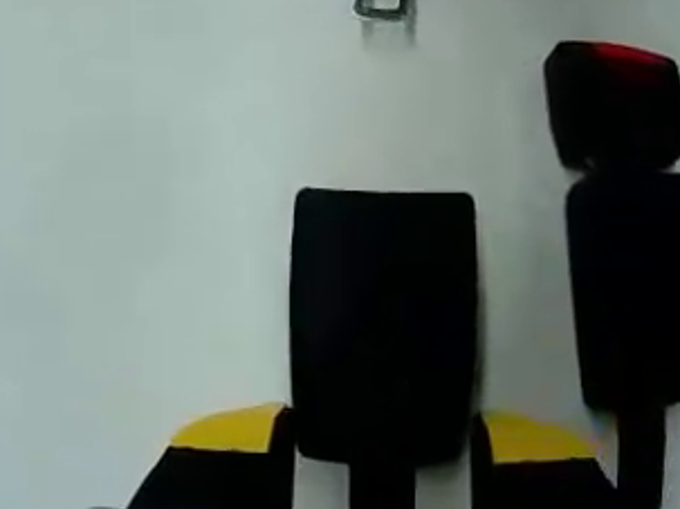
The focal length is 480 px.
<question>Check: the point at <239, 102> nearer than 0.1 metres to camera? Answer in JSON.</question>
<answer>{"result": false}</answer>
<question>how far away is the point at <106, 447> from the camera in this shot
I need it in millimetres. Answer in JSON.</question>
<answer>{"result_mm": 145}</answer>
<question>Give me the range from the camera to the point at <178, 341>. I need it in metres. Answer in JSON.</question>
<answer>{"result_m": 0.153}</answer>
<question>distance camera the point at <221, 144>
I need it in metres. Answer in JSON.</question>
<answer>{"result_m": 0.169}</answer>
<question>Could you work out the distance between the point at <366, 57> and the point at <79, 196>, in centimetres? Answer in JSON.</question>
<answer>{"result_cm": 12.7}</answer>
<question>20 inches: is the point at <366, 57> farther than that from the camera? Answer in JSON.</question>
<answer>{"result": false}</answer>
